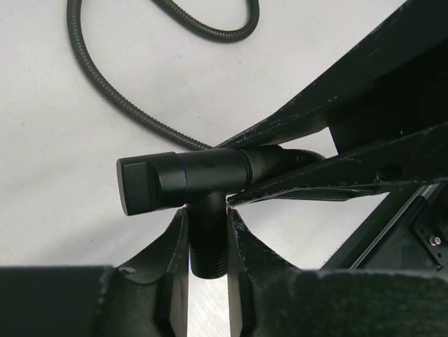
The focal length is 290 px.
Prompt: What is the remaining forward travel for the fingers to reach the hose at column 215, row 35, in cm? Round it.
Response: roughly 28 cm

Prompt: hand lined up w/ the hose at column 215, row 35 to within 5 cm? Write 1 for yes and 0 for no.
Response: 1

